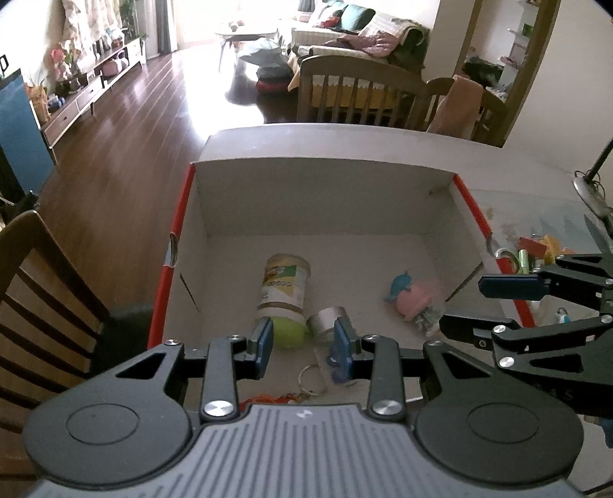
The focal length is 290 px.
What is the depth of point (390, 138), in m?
0.51
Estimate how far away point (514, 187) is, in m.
0.49
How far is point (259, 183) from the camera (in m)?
0.28
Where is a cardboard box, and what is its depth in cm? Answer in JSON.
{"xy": [318, 199], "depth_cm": 30.2}
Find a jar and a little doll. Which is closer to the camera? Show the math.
Jar: at (286, 291), depth: about 25.0 cm
Little doll: at (416, 301), depth: about 27.6 cm
Comparison: 25.0 < 27.6
Answer: jar
